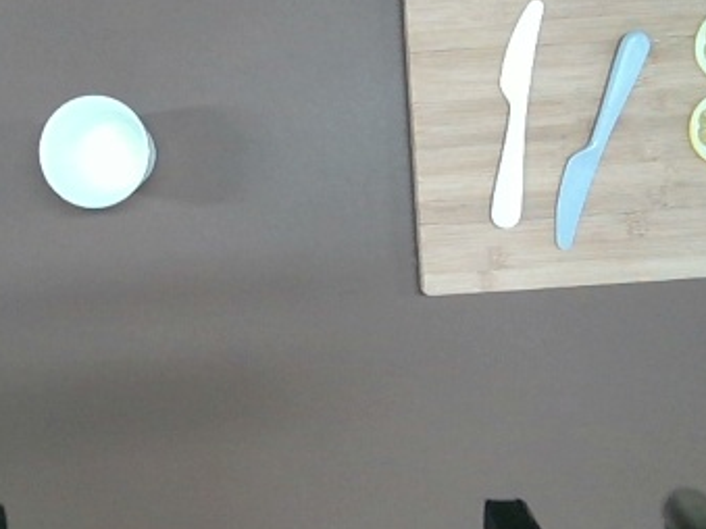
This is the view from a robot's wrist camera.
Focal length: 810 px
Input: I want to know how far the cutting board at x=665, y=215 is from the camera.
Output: Approximately 0.628 m.
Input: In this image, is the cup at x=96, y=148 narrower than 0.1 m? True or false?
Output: true
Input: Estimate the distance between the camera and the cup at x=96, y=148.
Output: Its depth is about 0.565 m.
